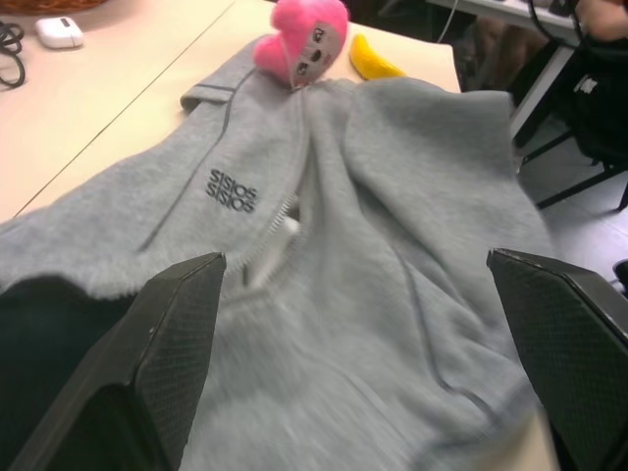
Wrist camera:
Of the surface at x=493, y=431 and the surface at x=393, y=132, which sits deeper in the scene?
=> surface at x=393, y=132
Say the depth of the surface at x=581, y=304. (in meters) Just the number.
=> 0.068
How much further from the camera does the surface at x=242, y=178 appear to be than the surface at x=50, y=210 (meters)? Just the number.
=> 0.052
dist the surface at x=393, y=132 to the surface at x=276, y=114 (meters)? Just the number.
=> 0.101
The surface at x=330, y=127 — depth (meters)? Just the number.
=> 0.322
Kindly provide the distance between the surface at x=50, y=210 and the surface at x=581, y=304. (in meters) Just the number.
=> 0.247
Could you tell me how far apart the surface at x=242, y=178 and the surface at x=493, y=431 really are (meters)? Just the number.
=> 0.209
